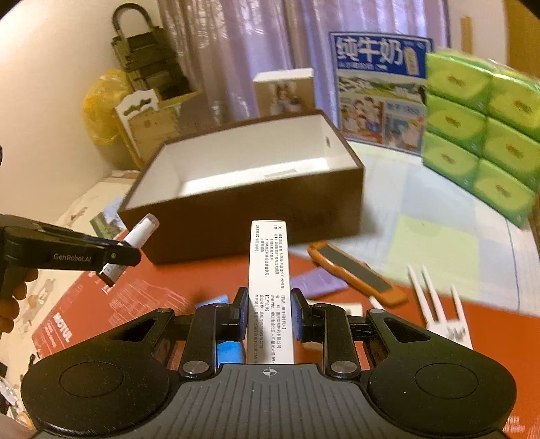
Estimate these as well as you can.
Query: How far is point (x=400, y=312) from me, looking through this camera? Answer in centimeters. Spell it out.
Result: Twenty-six centimetres.
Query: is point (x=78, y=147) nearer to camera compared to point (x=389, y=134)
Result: No.
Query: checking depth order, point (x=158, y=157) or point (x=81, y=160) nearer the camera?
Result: Point (x=158, y=157).
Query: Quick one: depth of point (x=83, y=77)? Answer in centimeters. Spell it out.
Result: One hundred five centimetres.
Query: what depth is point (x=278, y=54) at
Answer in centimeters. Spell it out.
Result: One hundred twenty-seven centimetres.
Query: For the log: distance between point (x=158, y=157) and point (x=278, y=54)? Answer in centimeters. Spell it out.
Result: One hundred twenty-seven centimetres.
